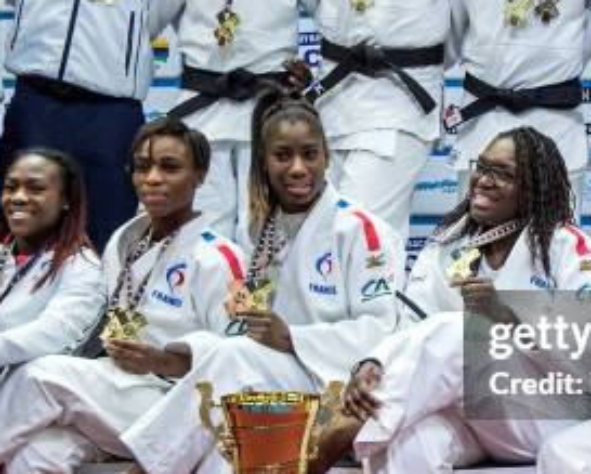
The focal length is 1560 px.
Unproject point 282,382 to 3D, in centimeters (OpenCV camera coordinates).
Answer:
(-3, 37, 404)

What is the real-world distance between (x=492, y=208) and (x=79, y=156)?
4.75 feet

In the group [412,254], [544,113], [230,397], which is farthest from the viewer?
[412,254]

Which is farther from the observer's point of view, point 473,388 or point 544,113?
point 544,113

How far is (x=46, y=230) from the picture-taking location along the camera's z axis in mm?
4264

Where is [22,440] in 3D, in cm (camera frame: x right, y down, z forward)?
(-70, 52, 403)

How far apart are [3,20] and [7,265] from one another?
2.52 m

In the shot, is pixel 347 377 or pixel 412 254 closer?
pixel 347 377

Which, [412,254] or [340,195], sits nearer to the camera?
[340,195]

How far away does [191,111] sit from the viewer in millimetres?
5005

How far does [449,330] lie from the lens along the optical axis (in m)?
3.91

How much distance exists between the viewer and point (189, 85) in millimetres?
5068

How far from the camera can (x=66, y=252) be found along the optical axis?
166 inches

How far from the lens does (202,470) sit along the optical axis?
158 inches

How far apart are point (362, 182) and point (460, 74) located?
5.22 feet

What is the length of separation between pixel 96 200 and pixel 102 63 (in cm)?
43

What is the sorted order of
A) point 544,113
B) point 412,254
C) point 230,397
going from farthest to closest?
point 412,254 > point 544,113 > point 230,397

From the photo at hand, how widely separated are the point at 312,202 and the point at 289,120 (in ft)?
0.78

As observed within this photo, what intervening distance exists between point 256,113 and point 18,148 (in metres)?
0.81

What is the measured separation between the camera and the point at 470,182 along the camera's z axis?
437cm

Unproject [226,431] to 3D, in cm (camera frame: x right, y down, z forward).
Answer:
(-16, 46, 374)

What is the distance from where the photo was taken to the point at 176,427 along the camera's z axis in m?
4.00

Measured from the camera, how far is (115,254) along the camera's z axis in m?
4.39
